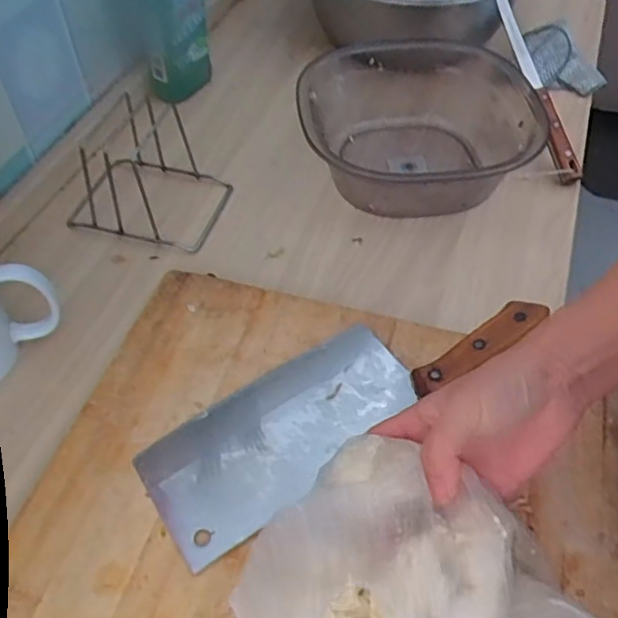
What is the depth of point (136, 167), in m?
0.531
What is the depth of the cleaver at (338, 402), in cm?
43.0
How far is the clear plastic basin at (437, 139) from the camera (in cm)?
60.6
